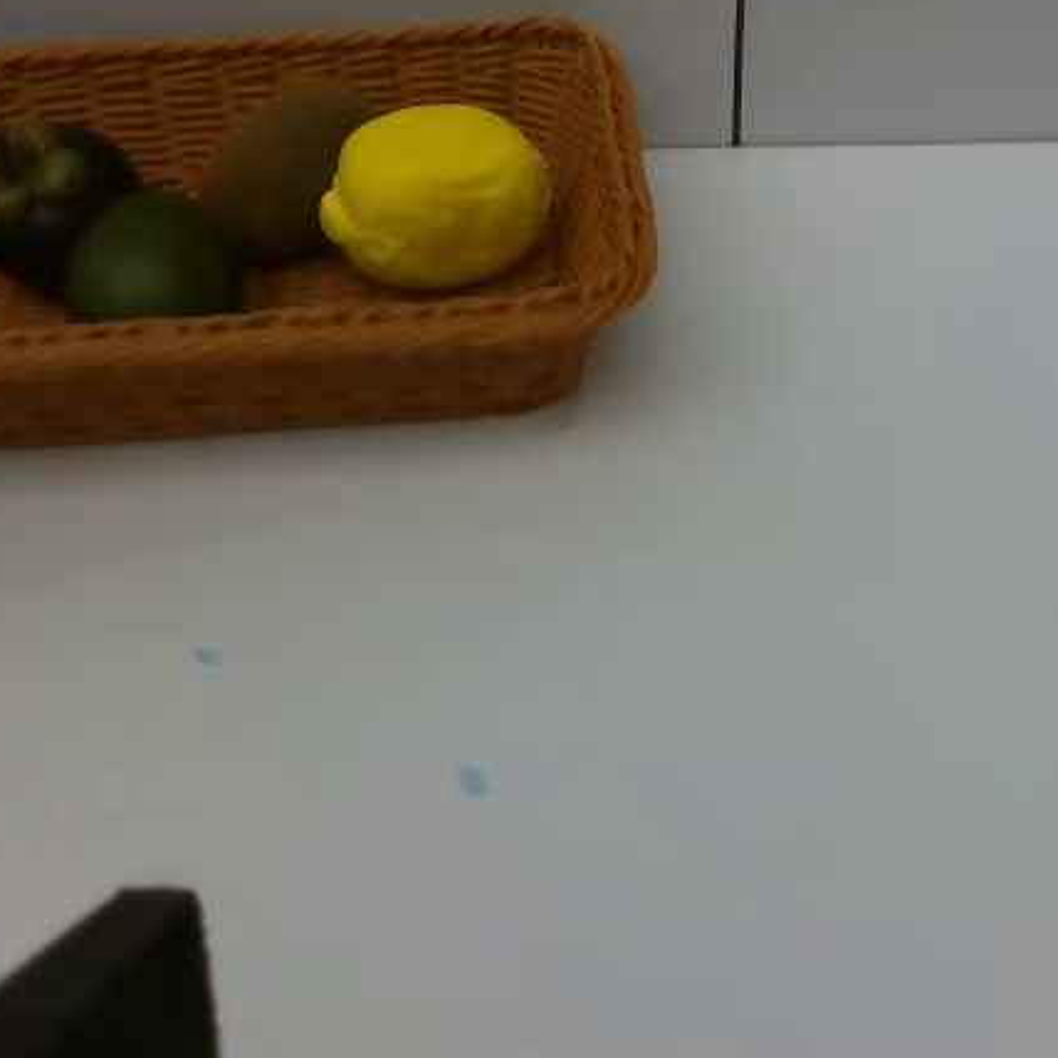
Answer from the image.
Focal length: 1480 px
(1) The lemon at pixel (x=438, y=203): how wide?
Solution: 0.083 m
(2) Tell me how far into the scene the orange basket at pixel (x=327, y=347) sits, measured from the camera.
Solution: 0.481 m
